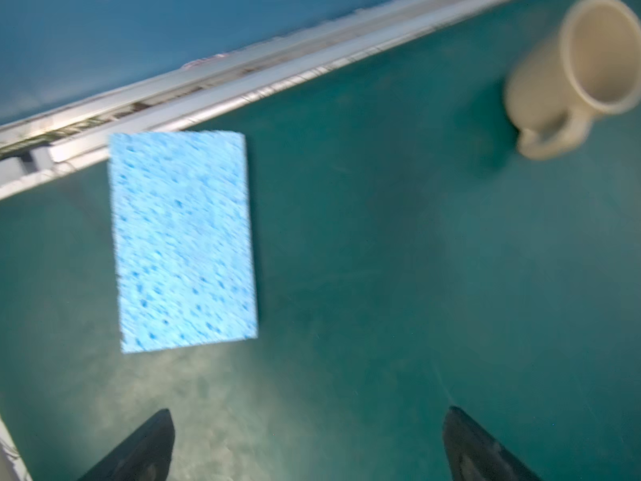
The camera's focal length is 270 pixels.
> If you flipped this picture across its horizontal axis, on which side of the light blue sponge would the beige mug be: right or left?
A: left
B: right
B
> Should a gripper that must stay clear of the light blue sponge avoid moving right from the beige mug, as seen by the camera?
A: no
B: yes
A
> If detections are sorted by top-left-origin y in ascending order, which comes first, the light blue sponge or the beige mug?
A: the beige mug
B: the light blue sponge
A
